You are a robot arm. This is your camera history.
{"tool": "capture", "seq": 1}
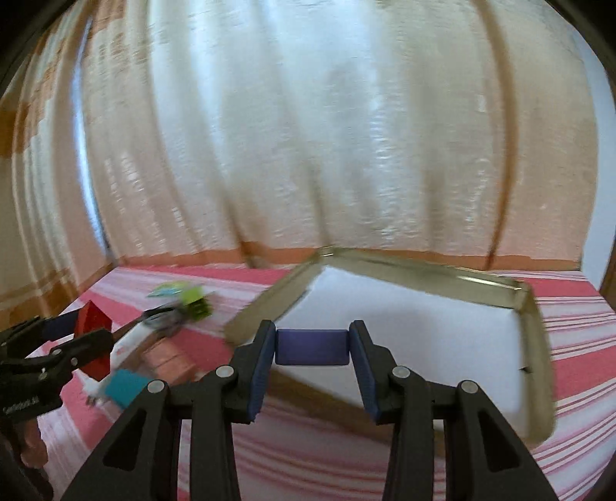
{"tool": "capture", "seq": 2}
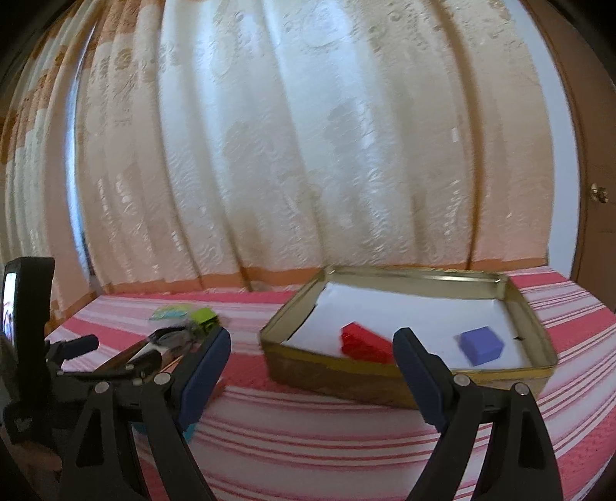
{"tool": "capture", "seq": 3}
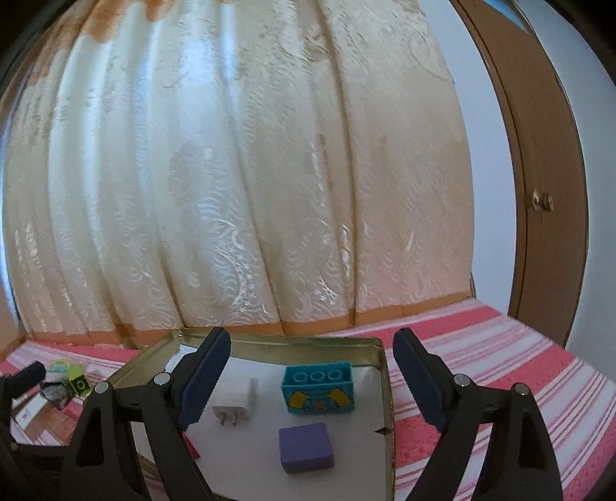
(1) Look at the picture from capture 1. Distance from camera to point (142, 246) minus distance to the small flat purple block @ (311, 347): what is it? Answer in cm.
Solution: 37.0 centimeters
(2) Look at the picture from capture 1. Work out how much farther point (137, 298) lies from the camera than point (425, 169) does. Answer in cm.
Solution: 10.4 centimeters
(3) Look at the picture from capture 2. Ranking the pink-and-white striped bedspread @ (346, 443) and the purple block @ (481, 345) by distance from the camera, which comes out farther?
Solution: The purple block
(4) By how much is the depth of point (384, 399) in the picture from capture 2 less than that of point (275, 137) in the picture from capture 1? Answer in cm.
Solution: 10.6 centimeters
